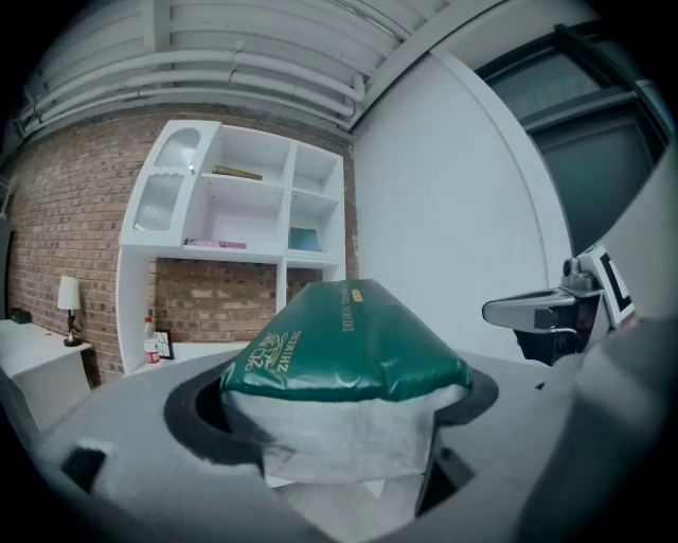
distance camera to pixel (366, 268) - 45.2 inches
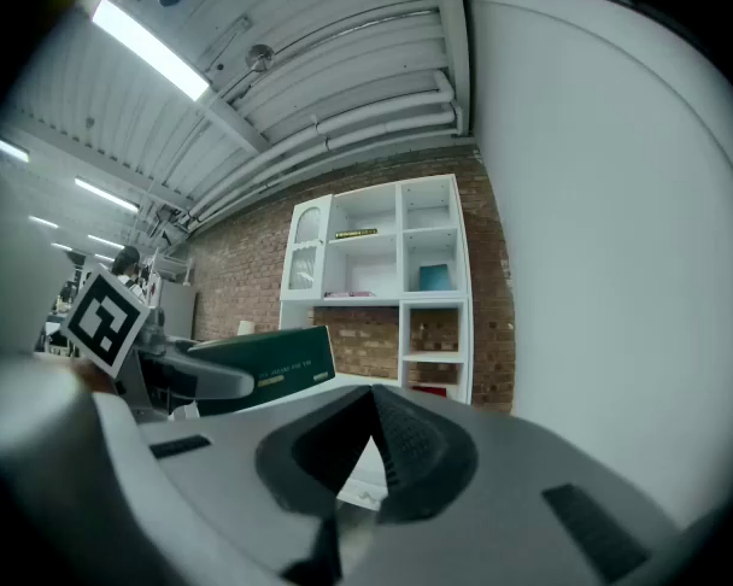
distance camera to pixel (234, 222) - 82.2 inches
